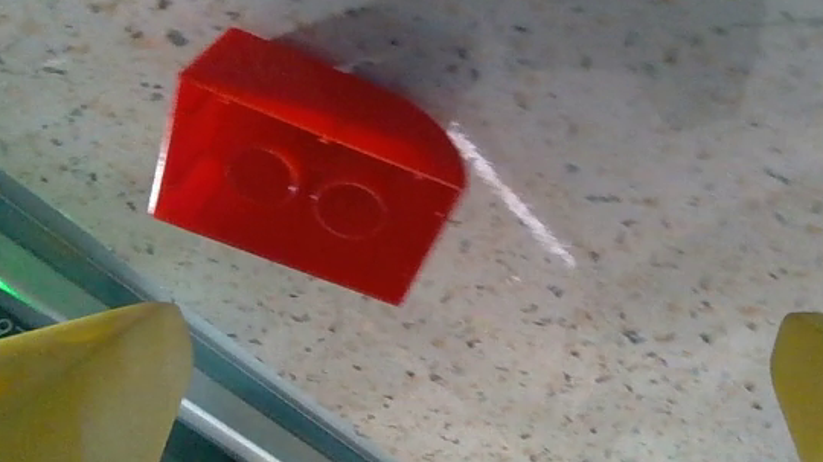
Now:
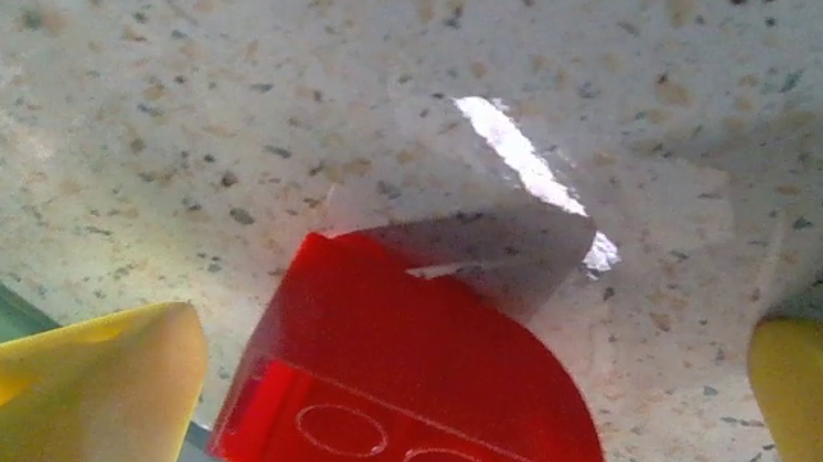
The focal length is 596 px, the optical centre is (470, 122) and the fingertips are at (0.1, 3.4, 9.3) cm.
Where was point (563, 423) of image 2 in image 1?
[434, 147]
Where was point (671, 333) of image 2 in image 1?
[531, 111]
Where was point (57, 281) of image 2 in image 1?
[17, 133]
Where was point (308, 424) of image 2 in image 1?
[235, 174]
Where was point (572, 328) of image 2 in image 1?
[452, 115]
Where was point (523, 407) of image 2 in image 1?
[400, 133]
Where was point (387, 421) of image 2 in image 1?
[296, 158]
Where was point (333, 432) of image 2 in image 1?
[255, 180]
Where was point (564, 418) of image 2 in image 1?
[435, 145]
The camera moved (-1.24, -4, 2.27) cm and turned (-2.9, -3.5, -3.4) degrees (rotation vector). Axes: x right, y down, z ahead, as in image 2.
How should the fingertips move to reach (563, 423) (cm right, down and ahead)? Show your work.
Same point in image 1: (434, 147)
Lens distortion: small
Corrected for the turn = (434, 147) rotated by (2.9, 3.5, 3.4) degrees = (470, 116)
Disparity in y = 116 - 423 = -307 px
Pixels from centre = 116 - 122 = -6 px
Depth = (focal length · move down - pixels from centre · move ahead) / disparity = (596 · (-4) - (-6) · 2.27) / (-307) = (-2384 - (-13.62)) / (-307) = -2370.38 / (-307) = 7.7 cm
Right of the camera = (x - centre x) · depth / focal length = (563 - 470) · 7.7 / 596 = 1.2 cm
Down from the camera = (y - centre y) · depth / focal length = (423 - 122) · 7.7 / 596 = 3.9 cm
From the fingertips = (right, down, depth) - fingertips = (1.2, 3.9, 7.7) - (0.1, 3.4, 9.3) = (1.1, 0.5, -1.6) cm
Is that point where the fingertips would close? yes
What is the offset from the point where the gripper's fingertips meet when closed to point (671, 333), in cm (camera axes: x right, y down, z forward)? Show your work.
Same point in image 1: (531, 111)
Lens distortion: small
Corrected for the turn = (531, 111) rotated by (2.9, 3.5, 3.4) degrees = (570, 85)
Disparity in y = 85 - 333 = -248 px
Pixels from centre = 85 - 122 = -37 px
Depth = (focal length · move down - pixels from centre · move ahead) / disparity = (596 · (-4) - (-37) · 2.27) / (-248) = (-2384 - (-83.99)) / (-248) = -2300.01 / (-248) = 9.3 cm
Right of the camera = (x - centre x) · depth / focal length = (671 - 470) · 9.3 / 596 = 3.1 cm
Down from the camera = (y - centre y) · depth / focal length = (333 - 122) · 9.3 / 596 = 3.3 cm
From the fingertips = (right, down, depth) - fingertips = (3.1, 3.3, 9.3) - (0.1, 3.4, 9.3) = (3.0, -0.1, 0.0) cm
Is that point where the fingertips would close? maybe
